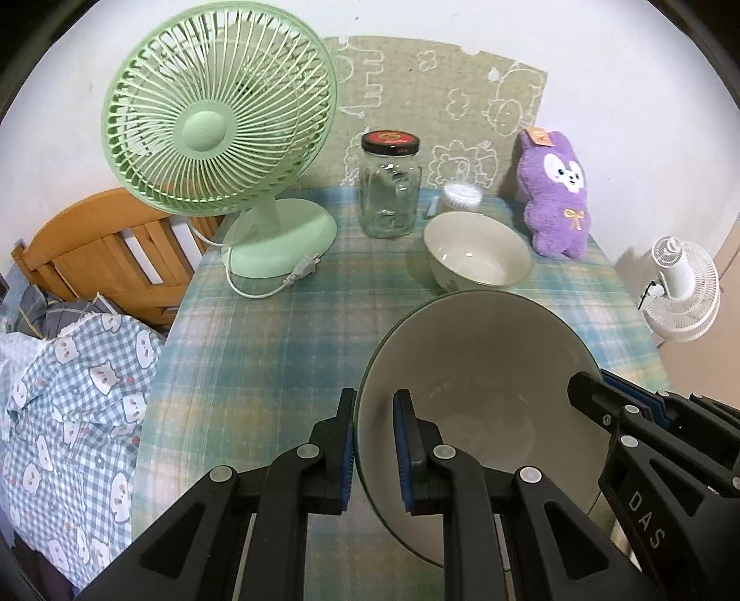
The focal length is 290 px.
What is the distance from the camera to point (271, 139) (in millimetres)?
181

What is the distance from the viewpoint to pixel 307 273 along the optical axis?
13.37 inches

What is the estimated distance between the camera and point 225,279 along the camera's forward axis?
340mm

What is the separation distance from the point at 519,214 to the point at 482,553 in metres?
0.530

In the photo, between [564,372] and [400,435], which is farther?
[564,372]

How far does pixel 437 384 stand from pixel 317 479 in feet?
0.296

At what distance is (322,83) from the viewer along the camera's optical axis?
0.542 ft

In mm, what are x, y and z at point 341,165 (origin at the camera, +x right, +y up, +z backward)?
(-53, 261, -420)

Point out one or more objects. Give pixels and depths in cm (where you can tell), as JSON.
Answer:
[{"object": "smaller cream bowl", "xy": [477, 255], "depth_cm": 32.2}, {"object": "green desk fan", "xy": [217, 129], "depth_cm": 15.1}, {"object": "purple plush rabbit", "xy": [555, 194], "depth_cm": 33.1}, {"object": "glass jar", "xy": [390, 184]}, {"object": "wooden chair", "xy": [101, 249]}]

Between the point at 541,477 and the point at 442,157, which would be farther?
the point at 442,157

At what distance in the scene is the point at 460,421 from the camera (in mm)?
148

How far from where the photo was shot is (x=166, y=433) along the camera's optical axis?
21.7 centimetres

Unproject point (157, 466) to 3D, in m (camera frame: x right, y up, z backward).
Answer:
(-0.215, -0.143, -0.195)

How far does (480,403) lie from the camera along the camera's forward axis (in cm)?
14.9

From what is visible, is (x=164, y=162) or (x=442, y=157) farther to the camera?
(x=442, y=157)

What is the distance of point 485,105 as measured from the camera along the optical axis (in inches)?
12.72

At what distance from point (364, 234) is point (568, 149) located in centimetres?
38.3

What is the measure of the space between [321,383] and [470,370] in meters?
0.156
